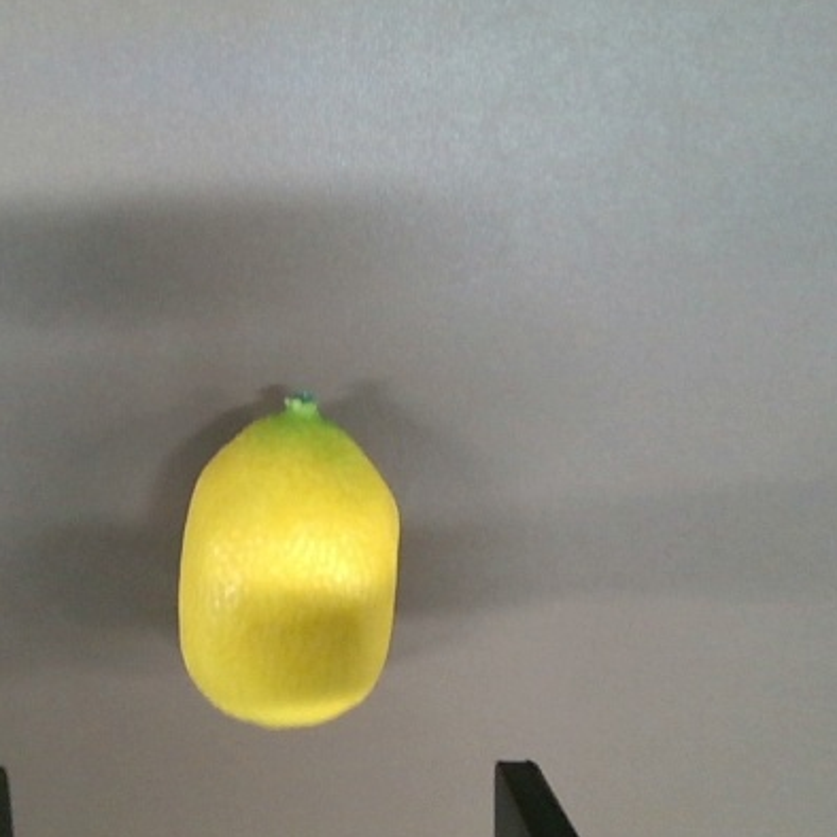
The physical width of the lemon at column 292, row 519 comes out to 2in.
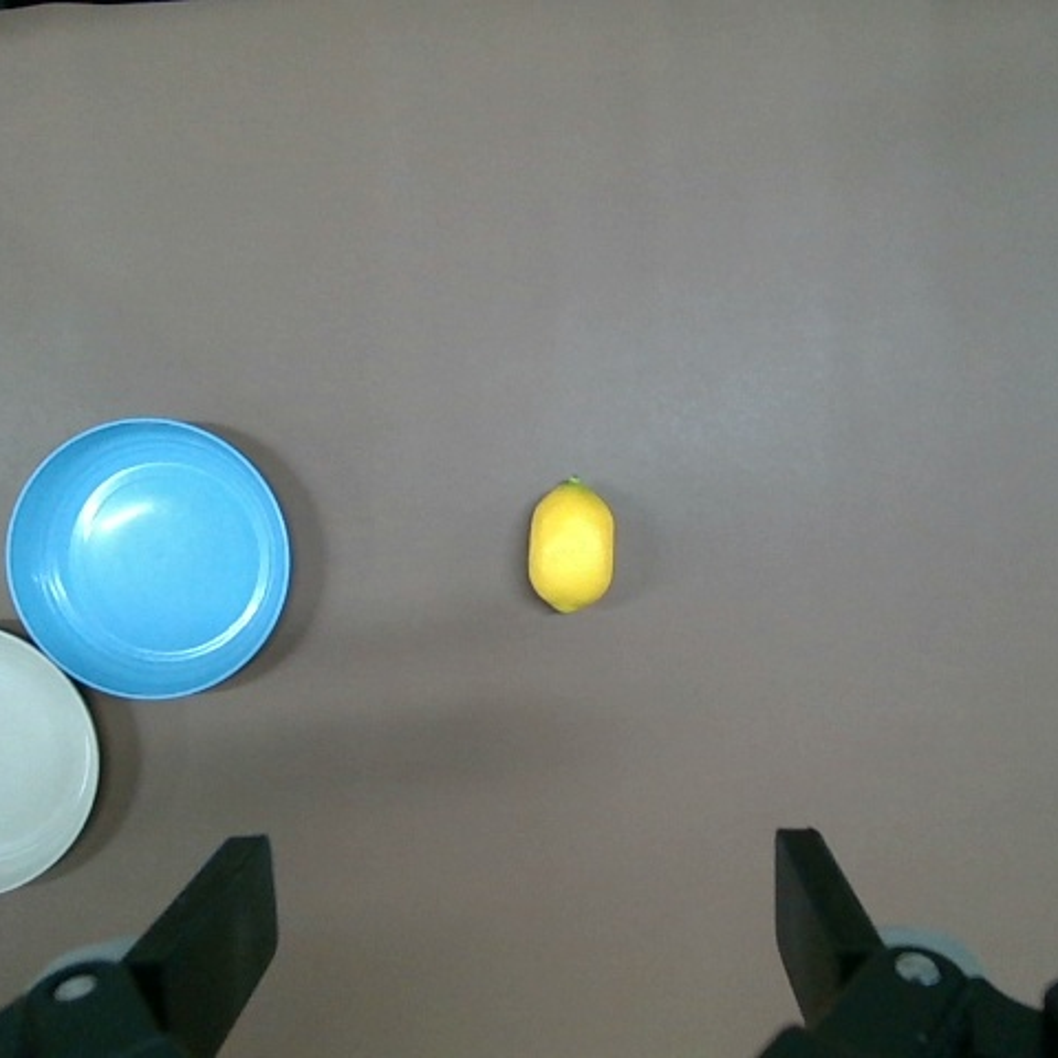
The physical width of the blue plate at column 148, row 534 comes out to 8in.
